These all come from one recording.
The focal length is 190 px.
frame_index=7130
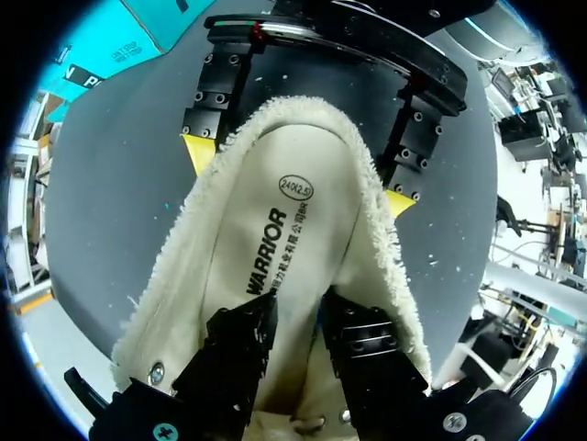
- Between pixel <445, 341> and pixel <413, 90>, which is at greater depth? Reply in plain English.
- Pixel <445, 341> is deeper.
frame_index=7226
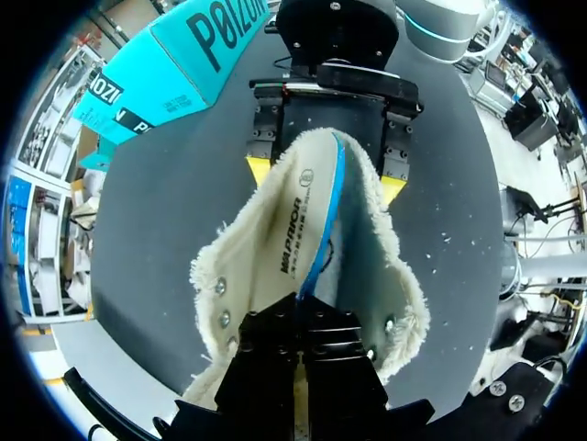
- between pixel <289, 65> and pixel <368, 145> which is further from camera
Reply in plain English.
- Pixel <289, 65> is deeper.
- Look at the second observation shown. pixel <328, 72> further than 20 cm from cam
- No.
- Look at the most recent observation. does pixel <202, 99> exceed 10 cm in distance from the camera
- Yes.
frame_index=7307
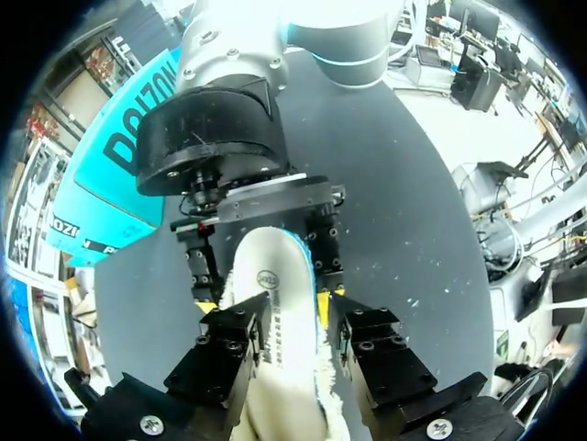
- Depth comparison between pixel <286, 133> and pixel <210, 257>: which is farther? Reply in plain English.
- Pixel <286, 133> lies farther out.
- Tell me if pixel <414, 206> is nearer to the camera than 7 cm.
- No.
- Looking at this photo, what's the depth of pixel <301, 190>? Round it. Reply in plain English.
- Depth: 11 cm.
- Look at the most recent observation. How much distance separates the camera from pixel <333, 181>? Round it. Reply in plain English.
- About 20 cm.
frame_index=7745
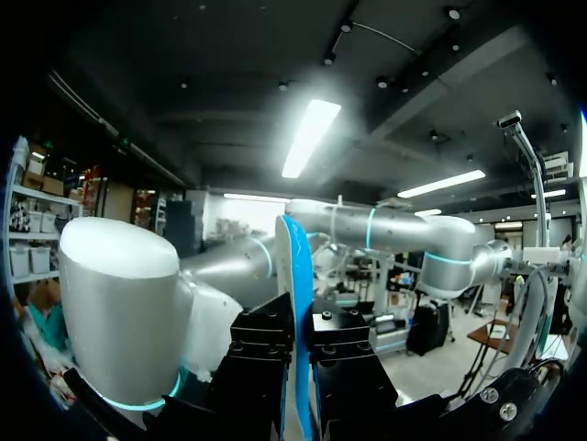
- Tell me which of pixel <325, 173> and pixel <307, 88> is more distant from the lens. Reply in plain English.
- Pixel <325, 173>, it's more distant.
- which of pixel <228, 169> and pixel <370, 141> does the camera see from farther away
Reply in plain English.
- That would be pixel <228, 169>.
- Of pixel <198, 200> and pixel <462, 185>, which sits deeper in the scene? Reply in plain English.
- Pixel <198, 200> is deeper.
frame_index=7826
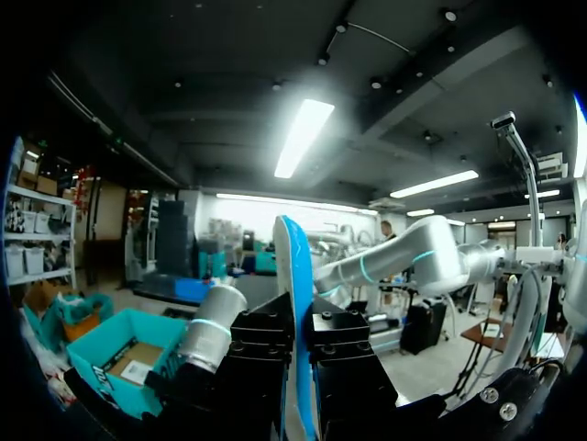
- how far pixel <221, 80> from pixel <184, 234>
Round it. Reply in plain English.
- My estimate is 193 cm.
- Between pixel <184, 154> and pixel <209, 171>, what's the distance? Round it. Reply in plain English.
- Close to 96 cm.
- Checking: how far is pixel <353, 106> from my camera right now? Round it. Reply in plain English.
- Roughly 221 cm from the viewpoint.
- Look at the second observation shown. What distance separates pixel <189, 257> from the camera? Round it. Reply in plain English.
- Estimated at 18 cm.
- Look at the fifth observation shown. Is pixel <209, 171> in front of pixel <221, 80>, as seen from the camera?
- No.
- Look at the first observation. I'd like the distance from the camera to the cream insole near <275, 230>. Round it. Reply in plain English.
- The cream insole near <275, 230> sits about 10 cm away.
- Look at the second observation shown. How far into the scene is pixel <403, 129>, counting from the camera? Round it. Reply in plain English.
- Close to 11 cm.
